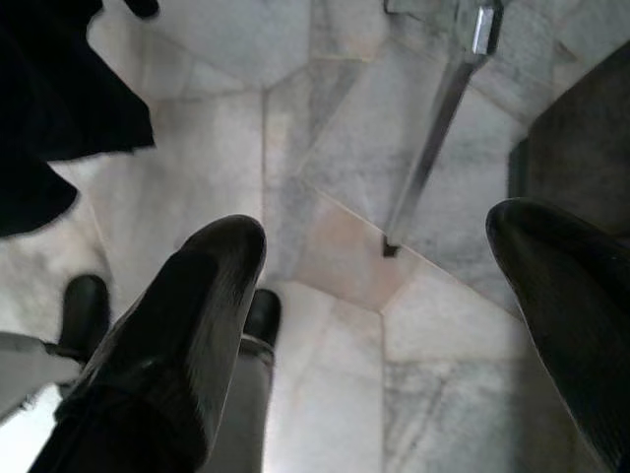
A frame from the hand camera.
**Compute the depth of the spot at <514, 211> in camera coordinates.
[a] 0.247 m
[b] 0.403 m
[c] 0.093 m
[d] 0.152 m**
c

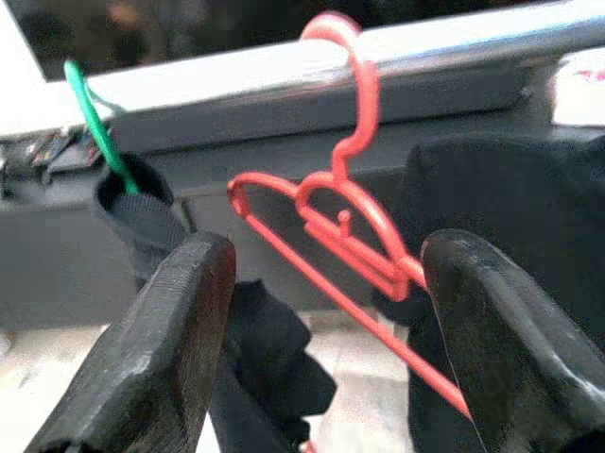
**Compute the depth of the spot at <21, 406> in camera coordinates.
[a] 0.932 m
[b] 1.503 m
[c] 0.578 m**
a

